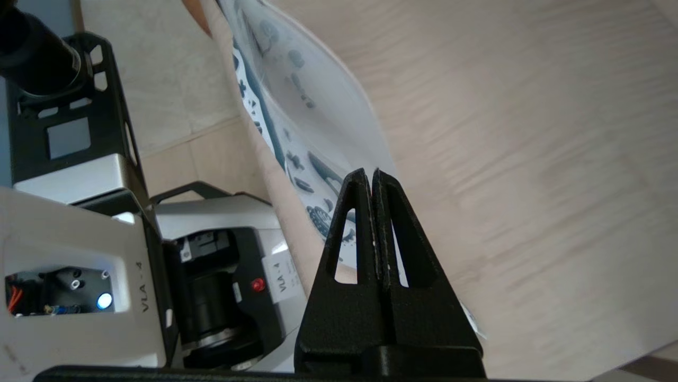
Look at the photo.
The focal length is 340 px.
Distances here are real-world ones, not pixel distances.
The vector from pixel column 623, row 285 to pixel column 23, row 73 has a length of 668 millimetres.
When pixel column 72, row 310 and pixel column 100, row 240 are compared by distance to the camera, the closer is pixel column 100, row 240.
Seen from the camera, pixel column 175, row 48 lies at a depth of 1302 millimetres.
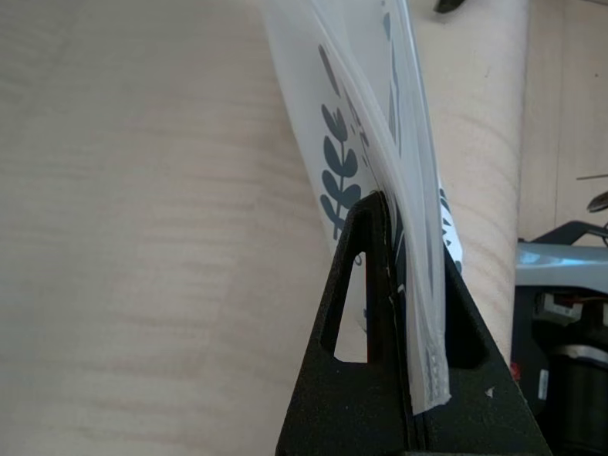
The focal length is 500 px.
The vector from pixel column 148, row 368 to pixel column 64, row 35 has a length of 196 millimetres.
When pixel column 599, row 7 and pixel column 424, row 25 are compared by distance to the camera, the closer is pixel column 424, row 25.
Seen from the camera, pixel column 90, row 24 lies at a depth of 290 millimetres.
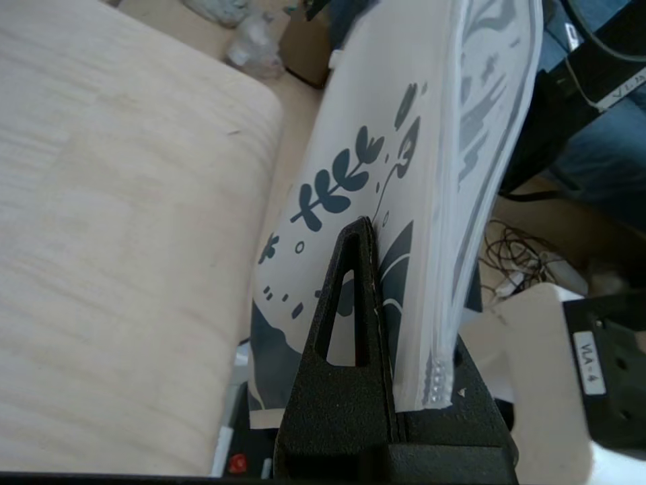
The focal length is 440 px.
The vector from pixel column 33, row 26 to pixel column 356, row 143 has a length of 265 millimetres.
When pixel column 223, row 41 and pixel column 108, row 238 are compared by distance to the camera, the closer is pixel column 108, row 238.
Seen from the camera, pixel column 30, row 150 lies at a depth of 244 millimetres.
